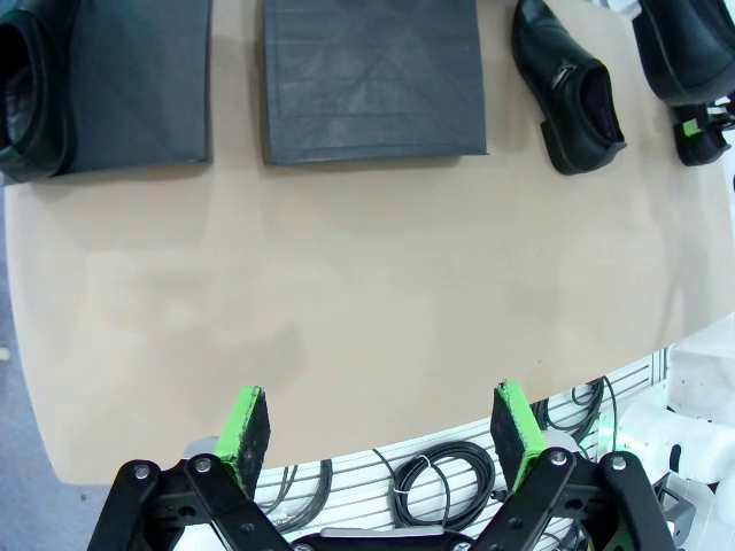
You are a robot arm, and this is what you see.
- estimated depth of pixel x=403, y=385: 43.8 cm
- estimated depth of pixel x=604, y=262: 51.1 cm
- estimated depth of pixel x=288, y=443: 40.7 cm
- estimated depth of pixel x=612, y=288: 51.5 cm
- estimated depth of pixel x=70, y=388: 34.9 cm
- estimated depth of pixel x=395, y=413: 43.5 cm
